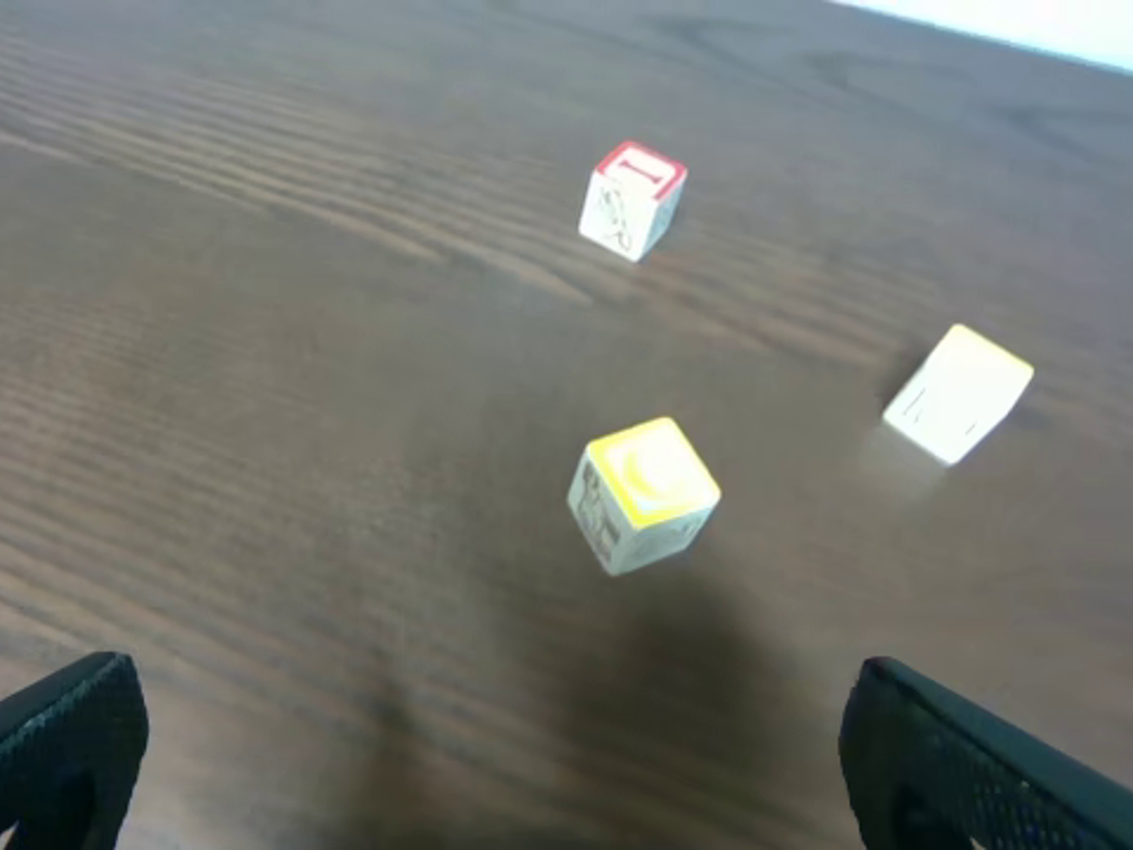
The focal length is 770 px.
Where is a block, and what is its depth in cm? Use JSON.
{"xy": [647, 494], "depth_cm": 21.2}
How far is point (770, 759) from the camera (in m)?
0.201
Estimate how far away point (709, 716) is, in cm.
20.6
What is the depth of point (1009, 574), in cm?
24.5
